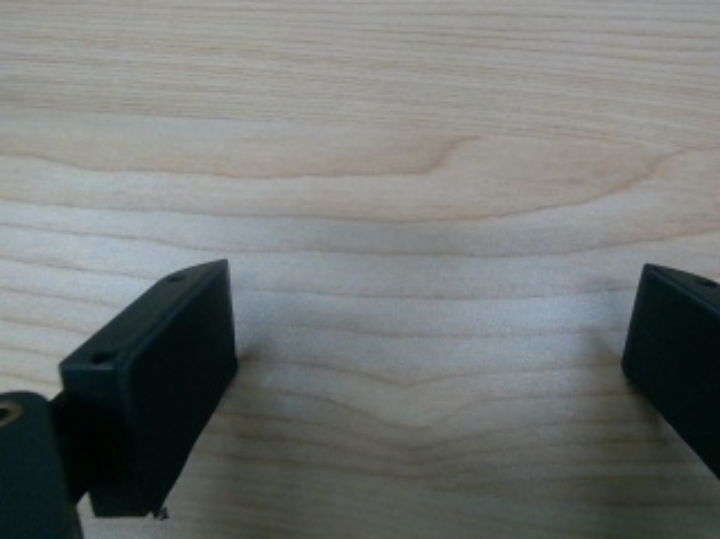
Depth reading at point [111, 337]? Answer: 7.2 cm.
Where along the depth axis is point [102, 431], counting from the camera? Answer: 6.8 cm.
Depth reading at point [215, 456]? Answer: 12.7 cm.
